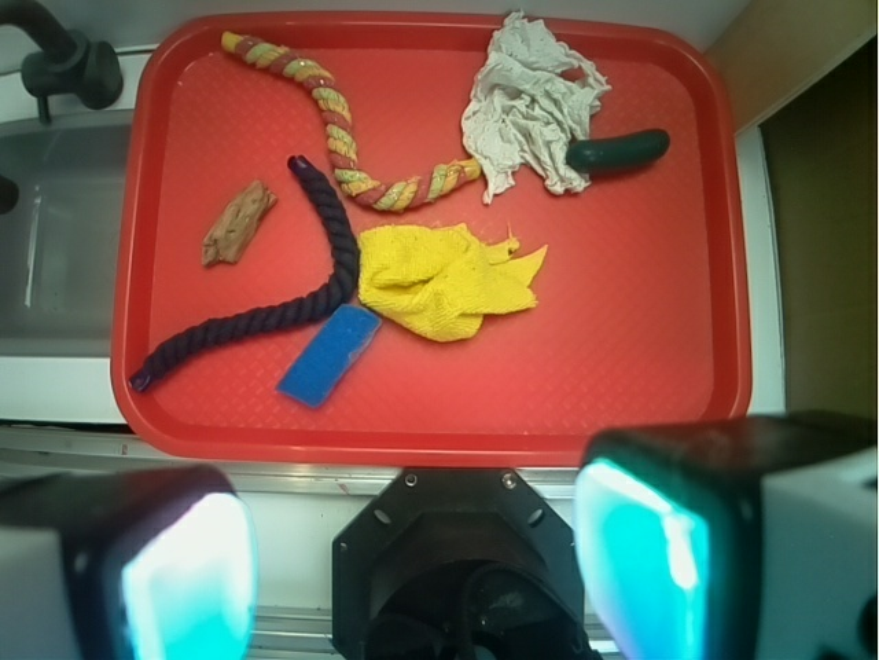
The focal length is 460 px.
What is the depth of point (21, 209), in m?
0.313
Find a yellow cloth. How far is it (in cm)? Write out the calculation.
Location: (440, 281)
Edges: (360, 281), (531, 285)
Span in pixels = √((531 − 360)² + (285 − 281)²) = 171 px
Real span ≈ 11.2 cm
Depth = focal length × real span ÷ span in pixels = 460 × 11.2 ÷ 171 = 30.1 cm
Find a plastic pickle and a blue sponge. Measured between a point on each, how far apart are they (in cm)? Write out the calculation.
Plastic pickle: pixel (620, 150), depth ≈ 29.9 cm
Blue sponge: pixel (331, 355), depth ≈ 28.7 cm
Gap across the image ≈ 23.5 cm
Depth gap = 29.9 − 28.7 = 1.2 cm
Straight-line distance = √(gap across the image² + depth gap²) = √(23.5² + 1.2²) = 23.5 cm
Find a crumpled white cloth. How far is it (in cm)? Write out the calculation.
Location: (529, 103)
Edges: (470, 100), (590, 127)
Span in pixels = √((590 − 470)² + (127 − 100)²) = 123 px
Real span ≈ 8.5 cm
Depth = focal length × real span ÷ span in pixels = 460 × 8.5 ÷ 123 = 31.8 cm
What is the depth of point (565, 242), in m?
0.308
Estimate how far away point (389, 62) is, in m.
0.316
